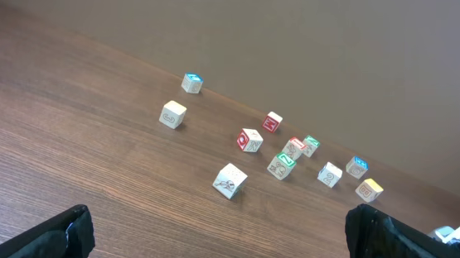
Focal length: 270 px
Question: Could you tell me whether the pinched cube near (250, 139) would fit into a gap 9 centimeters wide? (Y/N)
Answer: Y

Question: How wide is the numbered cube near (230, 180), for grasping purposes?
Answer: ~3.3 centimeters

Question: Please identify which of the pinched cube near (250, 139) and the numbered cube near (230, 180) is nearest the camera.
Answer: the numbered cube

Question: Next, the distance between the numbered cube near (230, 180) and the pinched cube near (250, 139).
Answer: ~12.2 centimeters

